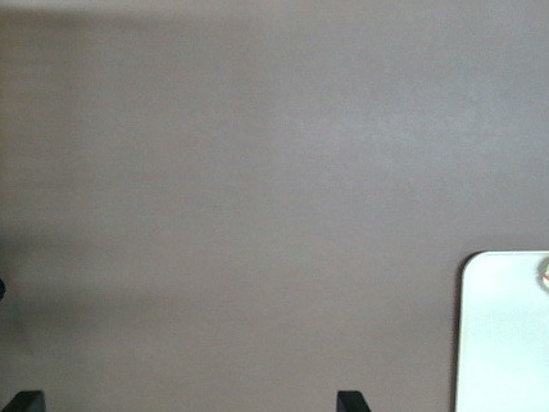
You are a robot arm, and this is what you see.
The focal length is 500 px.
**Question:** Can you tell how far the point at (270, 375) is from the camera?
A. 94.6 inches B. 47.9 inches C. 24.3 inches D. 12.3 inches
**Answer:** C.

**Question:** Taking depth into account, what's the distance between the point at (234, 155) and the point at (227, 26)?
A. 5.8 inches B. 9.6 inches
**Answer:** A.

**Question:** The point at (118, 57) — depth?
A. 10.0 inches B. 22.2 inches C. 14.9 inches D. 33.2 inches
**Answer:** B.

**Question:** how far is the point at (270, 375) from the point at (239, 31) in real life
A. 9.2 inches B. 16.4 inches
**Answer:** B.

**Question:** If I'm looking through this camera, how far away is the point at (153, 351)?
A. 7.5 inches B. 41.7 inches C. 23.5 inches D. 13.3 inches
**Answer:** C.

**Question:** Give the depth of the point at (227, 26) relative to the camera.
A. 22.6 inches B. 4.1 inches C. 7.3 inches D. 12.8 inches
**Answer:** A.

**Question:** What's the depth to the point at (239, 31)?
A. 22.7 inches B. 46.8 inches
**Answer:** A.

**Question:** distance from camera to the point at (234, 155)?
A. 11.2 inches B. 23.2 inches
**Answer:** B.

